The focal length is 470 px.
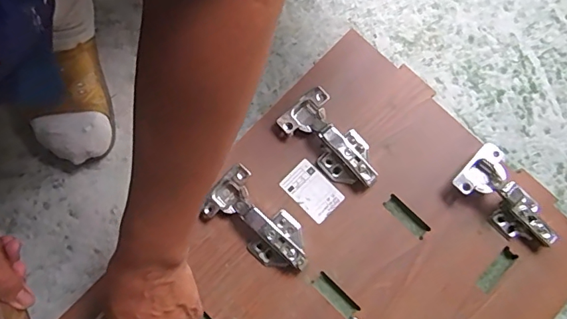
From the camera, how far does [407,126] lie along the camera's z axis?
50.5cm

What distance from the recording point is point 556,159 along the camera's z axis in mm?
514

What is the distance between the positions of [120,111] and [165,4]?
32.4 cm

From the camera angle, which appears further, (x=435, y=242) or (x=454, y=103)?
(x=454, y=103)

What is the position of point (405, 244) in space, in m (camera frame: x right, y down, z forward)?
(0.126, 0.088, 0.484)

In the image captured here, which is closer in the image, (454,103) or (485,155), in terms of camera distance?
(485,155)

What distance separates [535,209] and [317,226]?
219mm

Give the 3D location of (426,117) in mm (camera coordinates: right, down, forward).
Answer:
(154, -45, 505)

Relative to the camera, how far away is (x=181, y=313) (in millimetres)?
390

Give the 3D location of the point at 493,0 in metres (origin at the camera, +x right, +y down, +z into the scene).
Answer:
(0.249, -0.188, 0.556)

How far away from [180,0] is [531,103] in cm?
45.3

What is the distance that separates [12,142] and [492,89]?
0.535 meters

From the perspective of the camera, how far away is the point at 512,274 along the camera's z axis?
0.480 metres

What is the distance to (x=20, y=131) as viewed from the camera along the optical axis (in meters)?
0.514

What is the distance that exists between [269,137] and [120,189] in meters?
0.172

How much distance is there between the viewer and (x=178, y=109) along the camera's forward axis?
0.835 feet

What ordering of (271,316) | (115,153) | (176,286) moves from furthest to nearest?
1. (115,153)
2. (271,316)
3. (176,286)

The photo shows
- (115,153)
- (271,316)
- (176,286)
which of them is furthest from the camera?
(115,153)

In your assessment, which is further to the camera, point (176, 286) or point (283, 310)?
point (283, 310)

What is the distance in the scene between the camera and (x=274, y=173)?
496mm

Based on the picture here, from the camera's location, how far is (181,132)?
26.1cm

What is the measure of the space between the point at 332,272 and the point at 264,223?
88 mm

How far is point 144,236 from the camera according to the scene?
1.038ft
